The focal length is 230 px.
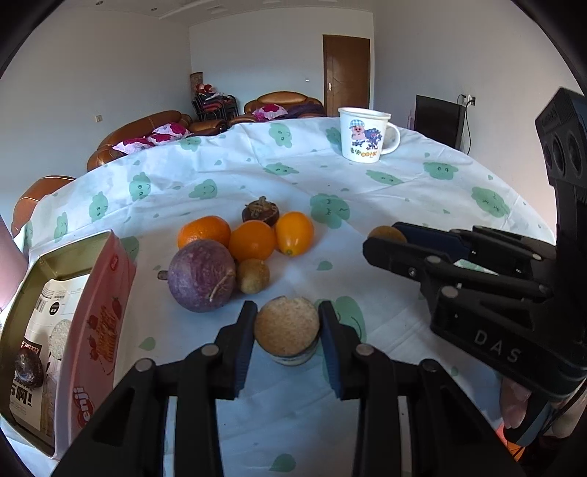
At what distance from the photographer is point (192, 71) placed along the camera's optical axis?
3184mm

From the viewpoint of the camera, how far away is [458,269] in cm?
7.6

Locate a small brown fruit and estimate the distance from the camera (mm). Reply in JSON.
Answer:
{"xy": [252, 276], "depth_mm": 153}

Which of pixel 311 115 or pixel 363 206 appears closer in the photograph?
pixel 363 206

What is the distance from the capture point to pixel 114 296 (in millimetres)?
140

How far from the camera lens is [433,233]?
12.1cm

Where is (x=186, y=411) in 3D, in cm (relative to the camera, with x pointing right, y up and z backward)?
(-2.9, -4.6, -4.7)

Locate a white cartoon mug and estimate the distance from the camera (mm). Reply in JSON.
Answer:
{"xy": [363, 134], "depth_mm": 339}

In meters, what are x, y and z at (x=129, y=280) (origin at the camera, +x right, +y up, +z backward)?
(-0.147, -0.027, -0.170)

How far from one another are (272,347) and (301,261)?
0.328 feet

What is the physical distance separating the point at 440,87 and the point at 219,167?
2.996 metres

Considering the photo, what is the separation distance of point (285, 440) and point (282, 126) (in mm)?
475

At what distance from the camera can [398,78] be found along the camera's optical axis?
2.423m

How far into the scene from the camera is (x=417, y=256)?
10.1cm

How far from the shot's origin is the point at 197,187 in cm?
32.1

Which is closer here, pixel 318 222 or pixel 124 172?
pixel 318 222

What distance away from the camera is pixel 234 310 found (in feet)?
0.505

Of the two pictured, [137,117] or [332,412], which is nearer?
[332,412]

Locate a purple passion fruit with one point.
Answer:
[29, 367]

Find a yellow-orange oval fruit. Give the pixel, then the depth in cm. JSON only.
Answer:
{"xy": [294, 233], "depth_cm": 18.1}

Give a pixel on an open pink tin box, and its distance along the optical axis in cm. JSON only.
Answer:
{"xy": [99, 312], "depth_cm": 11.6}

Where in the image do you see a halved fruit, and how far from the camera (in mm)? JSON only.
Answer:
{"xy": [286, 327], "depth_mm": 104}

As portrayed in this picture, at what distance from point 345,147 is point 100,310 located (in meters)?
0.435
